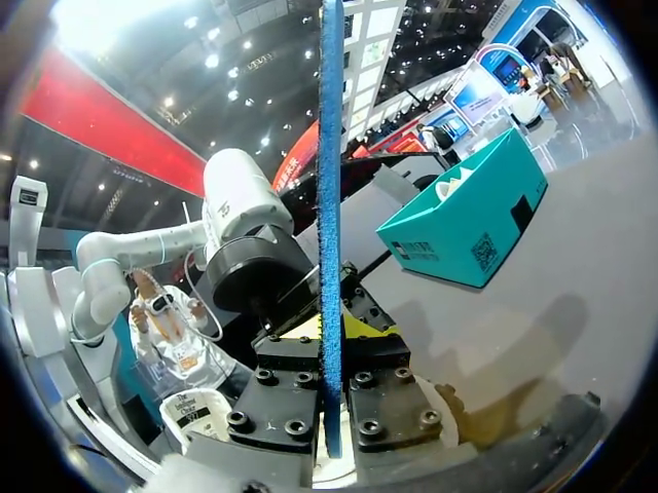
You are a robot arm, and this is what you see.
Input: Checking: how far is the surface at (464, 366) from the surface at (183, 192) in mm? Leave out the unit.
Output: 7102
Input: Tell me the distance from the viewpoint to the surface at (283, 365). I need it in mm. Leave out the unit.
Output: 72
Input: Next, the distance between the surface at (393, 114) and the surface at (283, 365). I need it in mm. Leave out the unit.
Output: 8345
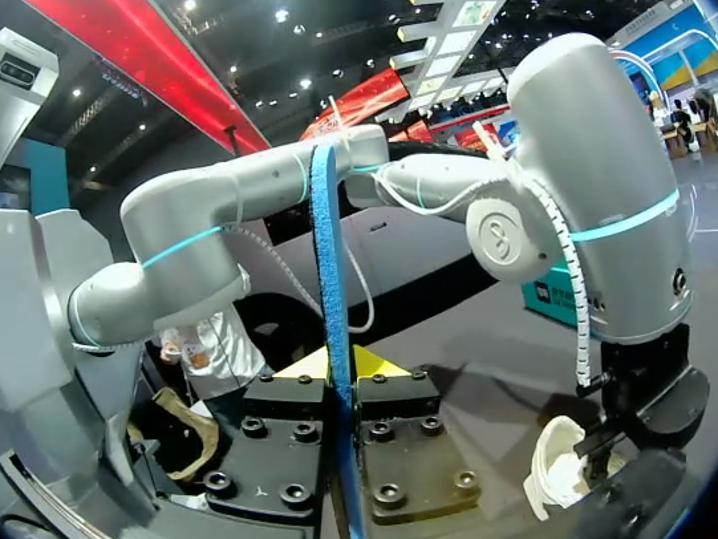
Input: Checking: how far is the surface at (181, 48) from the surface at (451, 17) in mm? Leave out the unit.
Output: 5834
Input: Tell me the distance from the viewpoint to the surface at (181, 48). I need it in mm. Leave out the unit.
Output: 3136
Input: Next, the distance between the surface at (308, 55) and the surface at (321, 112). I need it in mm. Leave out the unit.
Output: 1605
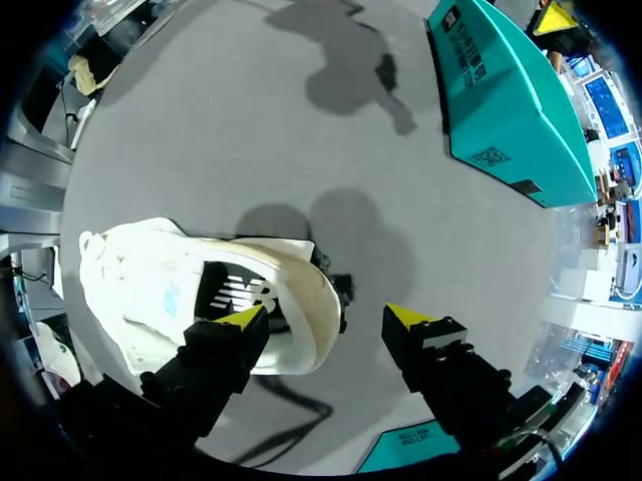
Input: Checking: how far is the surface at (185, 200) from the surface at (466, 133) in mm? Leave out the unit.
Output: 320
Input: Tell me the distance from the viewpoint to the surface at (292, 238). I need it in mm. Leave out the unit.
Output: 196
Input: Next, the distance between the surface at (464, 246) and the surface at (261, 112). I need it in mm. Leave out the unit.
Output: 280
